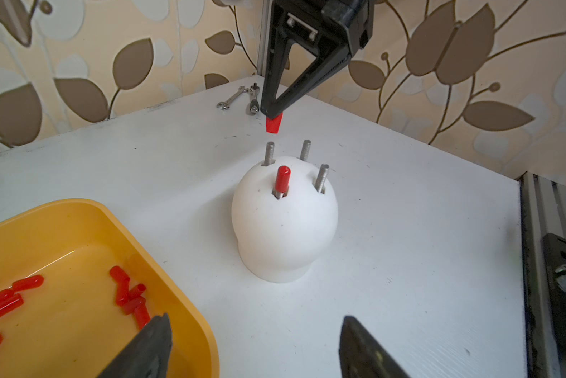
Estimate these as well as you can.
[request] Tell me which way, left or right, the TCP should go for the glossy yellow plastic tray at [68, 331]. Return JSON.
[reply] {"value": "left"}
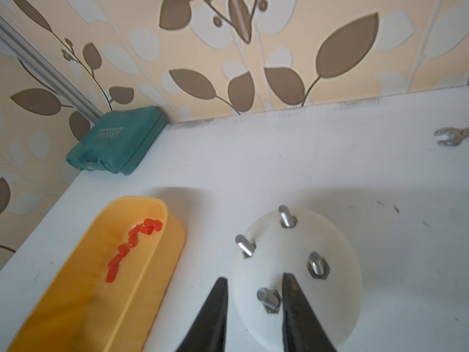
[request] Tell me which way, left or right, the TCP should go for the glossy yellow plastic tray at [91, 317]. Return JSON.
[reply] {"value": "left"}
